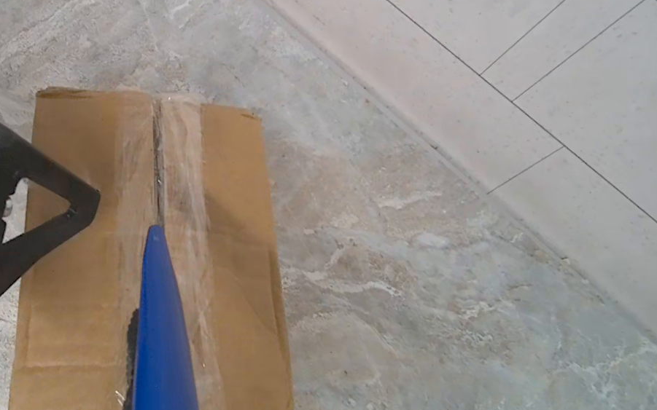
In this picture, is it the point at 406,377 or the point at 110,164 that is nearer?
the point at 110,164

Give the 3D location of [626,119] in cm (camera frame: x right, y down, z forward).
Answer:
(23.3, -6.7, 52.9)

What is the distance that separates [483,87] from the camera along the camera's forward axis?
0.561 metres

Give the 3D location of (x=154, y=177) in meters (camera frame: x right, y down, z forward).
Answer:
(-0.086, -0.013, 0.234)

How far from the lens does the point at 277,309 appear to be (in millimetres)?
246

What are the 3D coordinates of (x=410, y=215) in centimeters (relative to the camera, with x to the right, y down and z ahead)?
(7.0, 1.1, 53.7)

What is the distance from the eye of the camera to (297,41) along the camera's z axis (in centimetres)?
56.6

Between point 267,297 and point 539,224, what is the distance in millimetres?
448

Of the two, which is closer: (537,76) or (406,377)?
(406,377)

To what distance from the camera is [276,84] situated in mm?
526

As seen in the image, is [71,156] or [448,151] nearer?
[71,156]

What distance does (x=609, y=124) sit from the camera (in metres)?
0.538

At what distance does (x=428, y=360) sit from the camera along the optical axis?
47.9cm

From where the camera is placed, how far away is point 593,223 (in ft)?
1.971

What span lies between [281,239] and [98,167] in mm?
244

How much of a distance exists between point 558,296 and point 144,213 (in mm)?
474

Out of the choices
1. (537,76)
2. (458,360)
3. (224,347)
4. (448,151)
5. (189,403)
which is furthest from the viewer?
(448,151)

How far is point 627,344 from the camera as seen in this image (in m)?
0.601

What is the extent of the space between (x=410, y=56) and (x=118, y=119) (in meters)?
0.393

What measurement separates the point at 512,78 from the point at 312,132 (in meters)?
0.185

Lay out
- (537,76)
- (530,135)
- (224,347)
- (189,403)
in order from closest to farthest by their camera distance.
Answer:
(189,403)
(224,347)
(537,76)
(530,135)

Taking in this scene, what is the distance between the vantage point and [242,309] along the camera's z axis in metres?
0.234

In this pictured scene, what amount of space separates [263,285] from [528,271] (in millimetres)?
397
